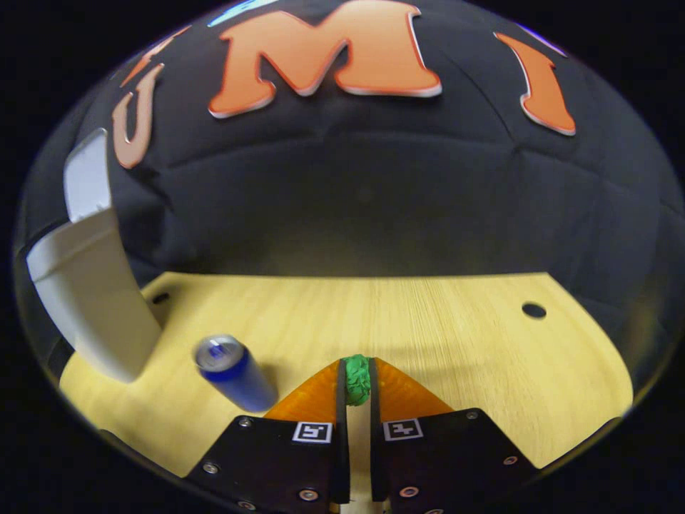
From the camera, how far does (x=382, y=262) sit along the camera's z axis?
1.583 feet

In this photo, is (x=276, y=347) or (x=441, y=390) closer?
(x=441, y=390)

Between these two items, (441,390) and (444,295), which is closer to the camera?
(441,390)

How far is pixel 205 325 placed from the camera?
0.379m

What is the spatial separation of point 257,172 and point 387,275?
36.8 centimetres

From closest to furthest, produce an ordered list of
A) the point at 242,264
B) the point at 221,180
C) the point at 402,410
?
the point at 402,410 < the point at 221,180 < the point at 242,264

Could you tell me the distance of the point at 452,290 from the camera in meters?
0.443

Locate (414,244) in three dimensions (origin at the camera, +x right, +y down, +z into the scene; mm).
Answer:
(145, -29, 449)

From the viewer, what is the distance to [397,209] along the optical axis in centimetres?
40.8

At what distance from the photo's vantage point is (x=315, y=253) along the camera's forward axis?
0.488 metres

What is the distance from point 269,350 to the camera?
0.328 metres

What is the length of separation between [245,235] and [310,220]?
0.161 meters

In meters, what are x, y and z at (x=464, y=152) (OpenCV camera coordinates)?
(0.213, -0.210, 0.323)

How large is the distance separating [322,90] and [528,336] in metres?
0.589

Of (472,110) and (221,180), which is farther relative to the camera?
(221,180)

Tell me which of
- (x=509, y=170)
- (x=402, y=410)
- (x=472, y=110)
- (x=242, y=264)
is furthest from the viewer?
(x=242, y=264)

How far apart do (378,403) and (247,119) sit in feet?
1.554

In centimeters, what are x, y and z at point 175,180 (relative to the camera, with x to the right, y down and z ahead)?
(-38.8, -20.3, 40.0)

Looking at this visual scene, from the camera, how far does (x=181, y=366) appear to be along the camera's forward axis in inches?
10.80

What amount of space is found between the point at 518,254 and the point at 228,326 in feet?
2.153

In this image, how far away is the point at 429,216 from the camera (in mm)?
409

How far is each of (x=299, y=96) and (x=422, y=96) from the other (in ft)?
0.656

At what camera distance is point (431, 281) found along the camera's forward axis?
47.6 centimetres
